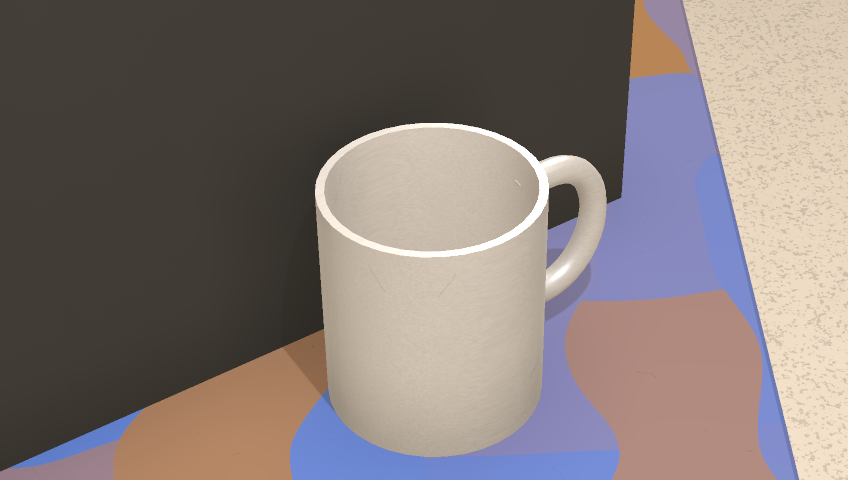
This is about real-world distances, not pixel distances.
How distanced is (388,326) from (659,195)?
0.192 metres

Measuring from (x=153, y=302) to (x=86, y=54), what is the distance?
3.97 inches

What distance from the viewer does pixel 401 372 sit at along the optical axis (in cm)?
53.7

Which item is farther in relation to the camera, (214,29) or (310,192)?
(310,192)

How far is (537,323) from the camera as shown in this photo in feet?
1.810

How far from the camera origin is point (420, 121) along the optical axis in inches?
23.16

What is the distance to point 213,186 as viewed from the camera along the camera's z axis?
1.796ft

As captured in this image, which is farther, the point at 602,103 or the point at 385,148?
the point at 602,103

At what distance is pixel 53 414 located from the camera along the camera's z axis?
1.826ft

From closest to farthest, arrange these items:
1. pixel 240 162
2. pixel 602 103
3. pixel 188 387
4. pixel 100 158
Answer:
pixel 100 158 → pixel 240 162 → pixel 188 387 → pixel 602 103

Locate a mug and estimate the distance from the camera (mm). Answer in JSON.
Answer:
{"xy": [450, 312], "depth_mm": 520}

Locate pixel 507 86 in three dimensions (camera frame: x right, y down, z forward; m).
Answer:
(0.031, -0.057, 0.605)

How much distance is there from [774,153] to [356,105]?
1447mm

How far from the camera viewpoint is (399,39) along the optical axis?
563 millimetres

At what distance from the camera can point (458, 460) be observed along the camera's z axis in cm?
55.6

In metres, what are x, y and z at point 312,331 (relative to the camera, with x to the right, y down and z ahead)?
(-0.041, 0.034, 0.610)

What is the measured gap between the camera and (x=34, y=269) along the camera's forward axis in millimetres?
522

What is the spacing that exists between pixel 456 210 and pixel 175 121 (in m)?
0.112
